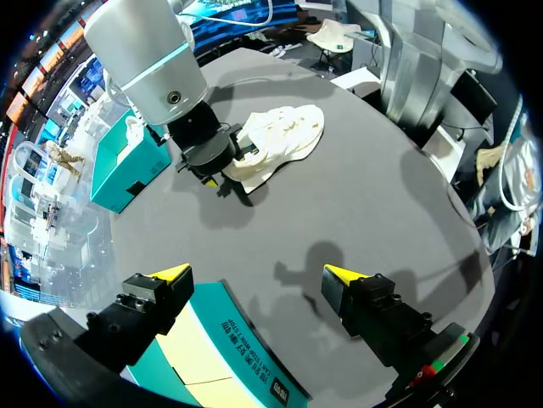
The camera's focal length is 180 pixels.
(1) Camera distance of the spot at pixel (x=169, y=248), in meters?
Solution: 0.409 m.
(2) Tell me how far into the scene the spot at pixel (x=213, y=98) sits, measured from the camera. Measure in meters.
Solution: 0.590 m.
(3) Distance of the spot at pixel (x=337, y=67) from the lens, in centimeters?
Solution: 161.8 cm.
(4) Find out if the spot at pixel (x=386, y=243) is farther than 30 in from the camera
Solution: No.
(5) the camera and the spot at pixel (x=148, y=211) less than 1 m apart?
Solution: Yes.
